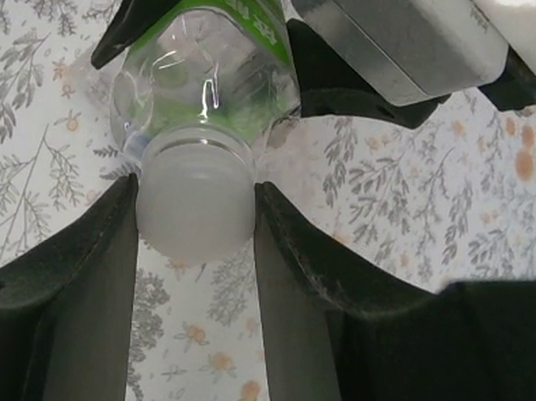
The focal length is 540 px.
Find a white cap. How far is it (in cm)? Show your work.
Pixel: (196, 197)
Endpoints: (195, 126), (195, 263)
Apparent size = 263 - 126 = 137 px
True size ≈ 3.8 cm
Distance from the camera = focal length × true size / apparent size = 540 × 3.8 / 137 = 15.0 cm
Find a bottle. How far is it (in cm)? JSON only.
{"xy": [205, 84], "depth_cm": 17.2}
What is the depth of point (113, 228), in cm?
10.5
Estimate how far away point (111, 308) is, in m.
0.099
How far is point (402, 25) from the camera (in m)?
0.101
